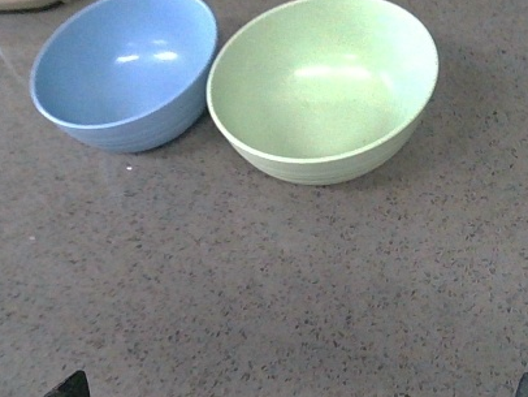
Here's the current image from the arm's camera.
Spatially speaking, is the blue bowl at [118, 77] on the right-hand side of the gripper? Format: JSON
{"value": false}
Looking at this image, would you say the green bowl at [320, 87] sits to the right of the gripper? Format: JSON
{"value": true}
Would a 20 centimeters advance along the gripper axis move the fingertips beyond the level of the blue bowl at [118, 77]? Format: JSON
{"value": false}
